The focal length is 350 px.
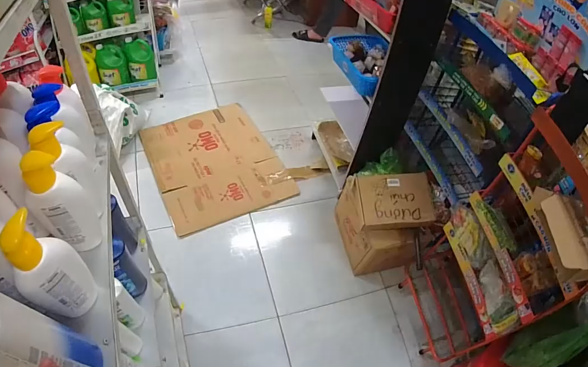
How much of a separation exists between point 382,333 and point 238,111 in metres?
1.40

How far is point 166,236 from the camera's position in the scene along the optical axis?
4.698ft

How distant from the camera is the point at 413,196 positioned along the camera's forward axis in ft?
4.17

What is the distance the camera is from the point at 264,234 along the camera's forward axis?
152.7 cm

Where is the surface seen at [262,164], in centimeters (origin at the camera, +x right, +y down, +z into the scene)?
(-15.7, -9.2, 170.5)

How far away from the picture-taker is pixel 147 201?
1491mm

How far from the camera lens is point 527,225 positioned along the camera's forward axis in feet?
3.52

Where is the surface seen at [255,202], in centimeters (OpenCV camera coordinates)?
(-17.7, 8.8, 157.0)

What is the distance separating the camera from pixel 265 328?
1239 millimetres

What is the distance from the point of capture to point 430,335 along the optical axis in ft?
4.16

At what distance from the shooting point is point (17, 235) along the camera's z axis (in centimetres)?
20.6

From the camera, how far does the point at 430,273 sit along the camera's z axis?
4.856 feet

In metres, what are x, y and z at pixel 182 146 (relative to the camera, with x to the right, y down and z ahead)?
(-0.565, -0.195, 1.692)

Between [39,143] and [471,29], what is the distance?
1.42 meters
